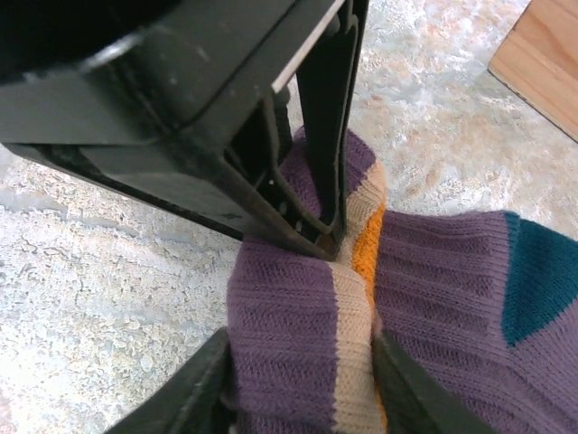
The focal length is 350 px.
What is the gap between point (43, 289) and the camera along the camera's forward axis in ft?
0.364

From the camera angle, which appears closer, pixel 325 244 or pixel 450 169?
pixel 325 244

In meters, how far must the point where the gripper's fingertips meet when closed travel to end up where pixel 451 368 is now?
0.044

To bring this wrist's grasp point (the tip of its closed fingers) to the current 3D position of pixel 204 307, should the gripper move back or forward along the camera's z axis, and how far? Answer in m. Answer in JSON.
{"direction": "forward", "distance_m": 0.020}

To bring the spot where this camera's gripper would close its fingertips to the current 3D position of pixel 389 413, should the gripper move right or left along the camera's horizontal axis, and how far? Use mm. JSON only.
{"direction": "right", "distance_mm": 19}

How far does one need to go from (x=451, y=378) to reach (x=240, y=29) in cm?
10.3

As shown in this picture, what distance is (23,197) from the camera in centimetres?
12.6

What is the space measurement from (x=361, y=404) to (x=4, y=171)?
0.145 m

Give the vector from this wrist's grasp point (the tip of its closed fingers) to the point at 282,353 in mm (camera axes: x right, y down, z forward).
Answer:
(-4, -4, -15)

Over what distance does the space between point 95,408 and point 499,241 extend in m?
0.129

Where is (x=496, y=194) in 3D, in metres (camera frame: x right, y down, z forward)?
(0.090, -0.010, 0.154)

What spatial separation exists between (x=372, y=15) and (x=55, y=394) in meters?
0.235

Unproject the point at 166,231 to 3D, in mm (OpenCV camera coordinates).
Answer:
(-45, 5, 126)

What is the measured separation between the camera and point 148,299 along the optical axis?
11.4 cm

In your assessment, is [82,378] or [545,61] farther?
[545,61]

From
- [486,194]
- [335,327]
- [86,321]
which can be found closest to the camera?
[335,327]

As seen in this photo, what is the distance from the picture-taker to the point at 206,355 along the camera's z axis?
0.248 ft

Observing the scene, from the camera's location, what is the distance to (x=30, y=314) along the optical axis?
107 millimetres

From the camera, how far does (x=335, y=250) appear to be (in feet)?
0.347

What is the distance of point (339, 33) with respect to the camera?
7.4 centimetres

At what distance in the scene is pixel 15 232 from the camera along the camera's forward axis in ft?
0.390

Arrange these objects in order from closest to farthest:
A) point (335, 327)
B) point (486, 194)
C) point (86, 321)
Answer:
point (335, 327) → point (86, 321) → point (486, 194)

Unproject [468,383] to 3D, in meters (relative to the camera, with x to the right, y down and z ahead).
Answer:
(0.050, 0.047, 0.098)

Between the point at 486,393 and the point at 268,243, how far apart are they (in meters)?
0.075

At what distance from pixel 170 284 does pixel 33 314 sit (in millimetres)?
41

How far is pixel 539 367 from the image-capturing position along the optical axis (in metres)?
0.104

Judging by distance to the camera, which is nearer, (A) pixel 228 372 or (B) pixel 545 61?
(A) pixel 228 372
